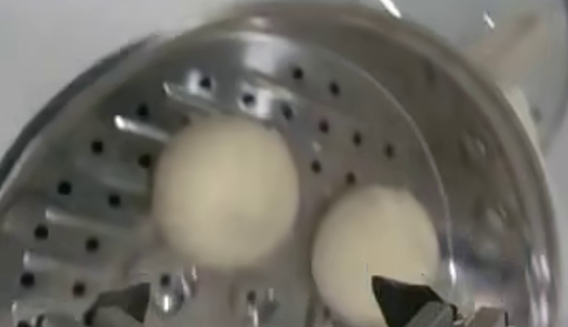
<question>Which is nearest the camera out of the tray near <77, 241> and pixel <413, 117>?</question>
<answer>That's the tray near <77, 241>.</answer>
<question>What is the distance between the camera and pixel <533, 20>?</question>
<answer>The depth is 20.6 inches.</answer>
<question>quick q: pixel <200, 169> farther from cam than pixel <312, 75>? Return a boolean.</question>
<answer>False</answer>
<question>Next, the distance between pixel <533, 20> and the tray near <77, 241>.</question>
<answer>My estimate is 17.9 inches.</answer>
<question>distance from pixel <513, 82> to pixel <200, 169>?</question>
<answer>Close to 13.8 inches.</answer>
<question>Out of pixel <513, 82> and pixel <72, 211>, which one is the farther away?</question>
<answer>Pixel <513, 82> is more distant.</answer>
<question>Does pixel <393, 232> lie beyond 20 inches of the camera? Return a boolean.</question>
<answer>False</answer>
